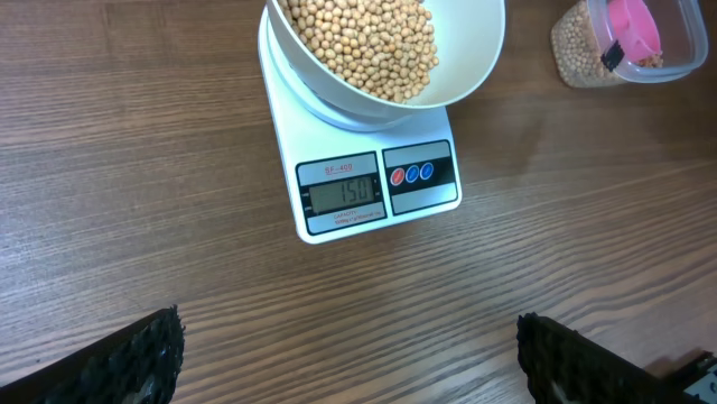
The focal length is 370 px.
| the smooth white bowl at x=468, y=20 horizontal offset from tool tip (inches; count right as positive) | 3 |
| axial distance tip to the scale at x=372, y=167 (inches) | 8 |
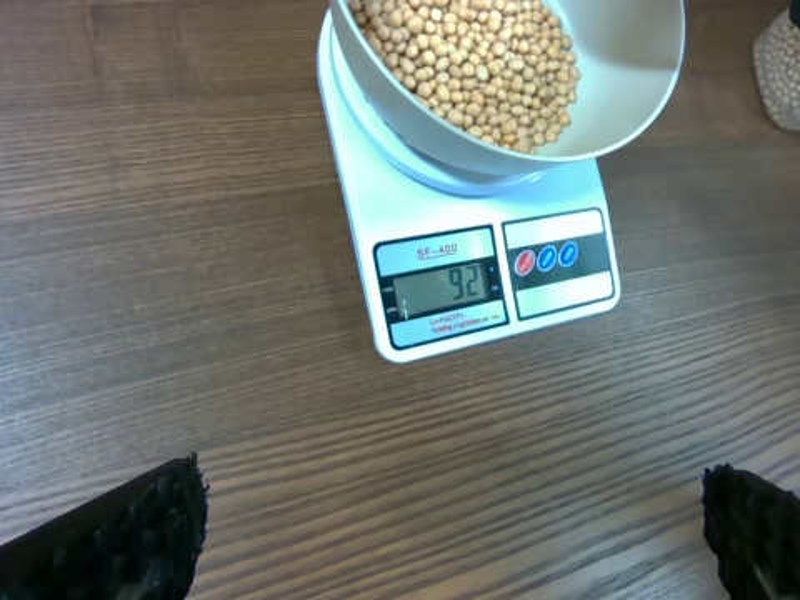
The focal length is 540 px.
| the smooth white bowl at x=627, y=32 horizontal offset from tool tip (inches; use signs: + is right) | 3 |
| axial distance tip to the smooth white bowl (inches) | 9 |
